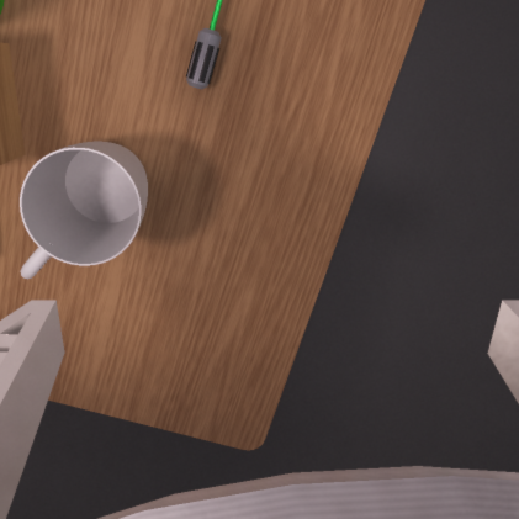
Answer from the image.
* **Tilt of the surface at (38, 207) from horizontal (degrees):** 87 degrees
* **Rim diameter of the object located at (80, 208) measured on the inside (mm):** 73 millimeters
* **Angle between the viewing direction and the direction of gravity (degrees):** 20 degrees
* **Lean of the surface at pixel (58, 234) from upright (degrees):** 3 degrees
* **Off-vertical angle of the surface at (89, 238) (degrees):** 5 degrees
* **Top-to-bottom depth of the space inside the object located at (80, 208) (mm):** 76 millimeters
